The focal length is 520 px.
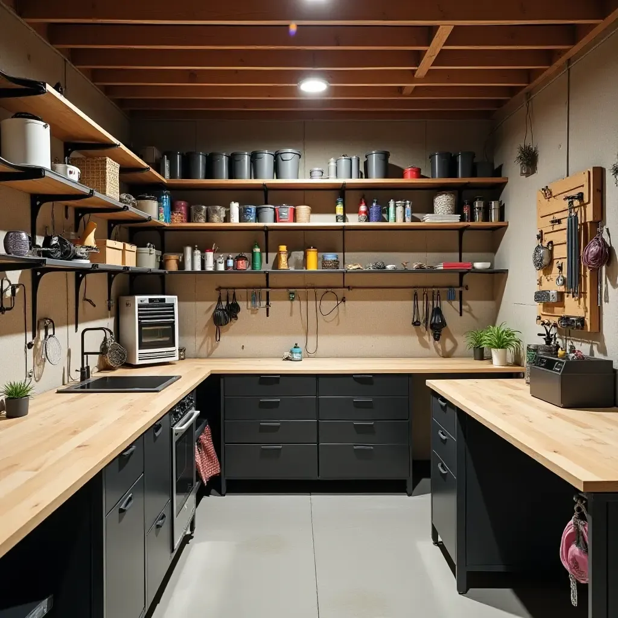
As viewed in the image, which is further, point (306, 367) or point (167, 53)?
point (306, 367)

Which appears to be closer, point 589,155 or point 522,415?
point 522,415

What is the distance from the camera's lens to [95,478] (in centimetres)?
169

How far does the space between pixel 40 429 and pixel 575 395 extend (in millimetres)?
2340

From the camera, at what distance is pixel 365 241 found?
4340 millimetres

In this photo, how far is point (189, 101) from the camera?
13.1ft

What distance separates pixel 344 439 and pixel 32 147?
266 centimetres

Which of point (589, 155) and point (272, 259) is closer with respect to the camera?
point (589, 155)

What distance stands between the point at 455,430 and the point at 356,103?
2.64m

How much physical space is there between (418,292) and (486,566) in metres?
2.29

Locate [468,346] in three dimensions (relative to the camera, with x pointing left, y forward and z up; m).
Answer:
(-1.34, 4.34, -0.31)

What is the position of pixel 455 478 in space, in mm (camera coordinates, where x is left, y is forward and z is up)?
(-723, 2545, -833)

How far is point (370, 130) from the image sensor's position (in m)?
4.34

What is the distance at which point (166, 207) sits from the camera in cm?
392

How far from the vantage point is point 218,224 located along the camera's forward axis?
3.97 metres

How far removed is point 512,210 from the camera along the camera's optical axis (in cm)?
393

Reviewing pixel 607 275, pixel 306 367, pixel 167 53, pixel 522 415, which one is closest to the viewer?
pixel 522 415

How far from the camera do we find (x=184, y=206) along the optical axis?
4078 millimetres

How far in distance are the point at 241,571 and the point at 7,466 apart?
1505 mm

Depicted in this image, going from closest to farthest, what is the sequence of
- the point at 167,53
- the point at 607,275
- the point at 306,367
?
the point at 607,275 < the point at 167,53 < the point at 306,367

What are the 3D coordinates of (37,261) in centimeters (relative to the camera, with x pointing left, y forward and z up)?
(109, 209, 19)

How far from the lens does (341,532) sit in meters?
3.13

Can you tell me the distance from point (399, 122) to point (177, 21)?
226cm
